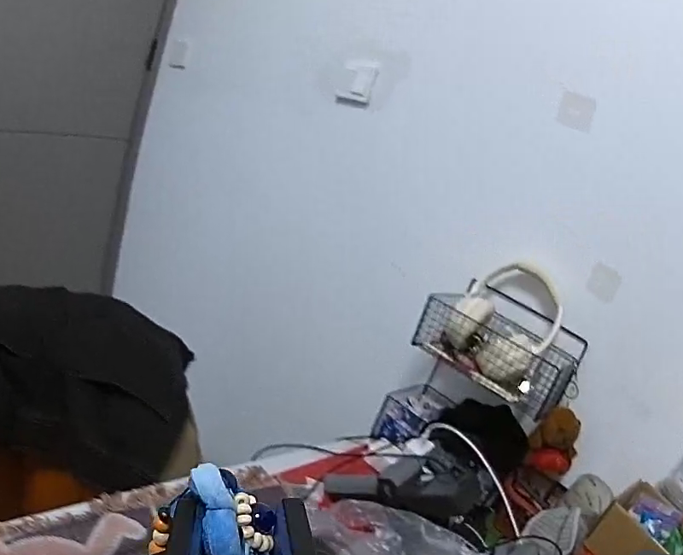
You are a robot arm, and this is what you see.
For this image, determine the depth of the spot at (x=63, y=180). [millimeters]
1505 mm
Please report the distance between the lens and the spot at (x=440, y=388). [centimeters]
100.8 cm
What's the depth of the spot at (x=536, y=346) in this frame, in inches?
32.4 in
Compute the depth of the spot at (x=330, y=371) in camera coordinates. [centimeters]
118.3 cm
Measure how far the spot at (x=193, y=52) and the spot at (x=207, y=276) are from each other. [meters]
0.708 m
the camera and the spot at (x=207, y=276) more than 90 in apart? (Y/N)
N
